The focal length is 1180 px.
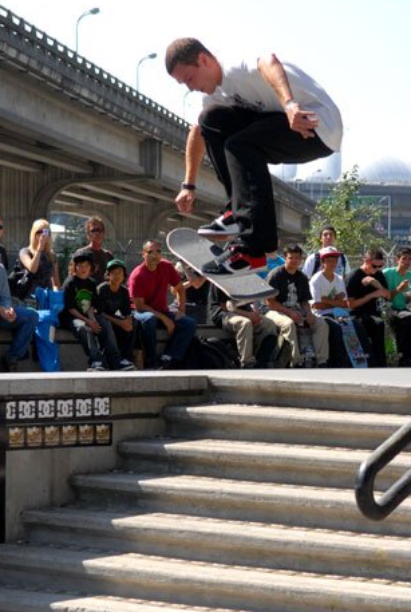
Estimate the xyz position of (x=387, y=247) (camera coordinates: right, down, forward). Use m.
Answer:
(8.47, -2.74, 54.83)

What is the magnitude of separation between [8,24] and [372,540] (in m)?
28.7

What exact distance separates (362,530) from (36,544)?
6.28 ft

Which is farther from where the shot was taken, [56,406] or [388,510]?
[56,406]

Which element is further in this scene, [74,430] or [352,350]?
[352,350]

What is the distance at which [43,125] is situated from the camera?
123ft

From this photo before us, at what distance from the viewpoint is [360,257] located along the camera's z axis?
2429 cm

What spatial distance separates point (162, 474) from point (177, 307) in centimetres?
399

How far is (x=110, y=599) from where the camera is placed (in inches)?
235

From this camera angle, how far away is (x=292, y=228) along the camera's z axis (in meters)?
61.9

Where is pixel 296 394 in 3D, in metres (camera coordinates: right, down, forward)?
(0.54, 0.53, 7.03)

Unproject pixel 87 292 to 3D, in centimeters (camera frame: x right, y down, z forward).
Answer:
(-98, -11, 983)

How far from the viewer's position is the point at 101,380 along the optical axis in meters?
7.06

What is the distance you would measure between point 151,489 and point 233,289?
1329mm

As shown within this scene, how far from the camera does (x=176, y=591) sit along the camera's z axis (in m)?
5.86

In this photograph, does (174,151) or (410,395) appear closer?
(410,395)

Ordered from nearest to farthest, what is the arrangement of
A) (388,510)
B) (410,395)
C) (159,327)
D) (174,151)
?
(388,510), (410,395), (159,327), (174,151)

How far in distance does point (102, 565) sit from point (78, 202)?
63365 millimetres

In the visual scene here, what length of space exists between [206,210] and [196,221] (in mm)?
17448

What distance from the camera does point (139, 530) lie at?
6.29 meters

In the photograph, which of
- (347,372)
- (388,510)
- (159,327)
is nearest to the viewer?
(388,510)

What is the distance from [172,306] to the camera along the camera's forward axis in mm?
10917

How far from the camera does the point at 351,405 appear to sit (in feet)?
22.4
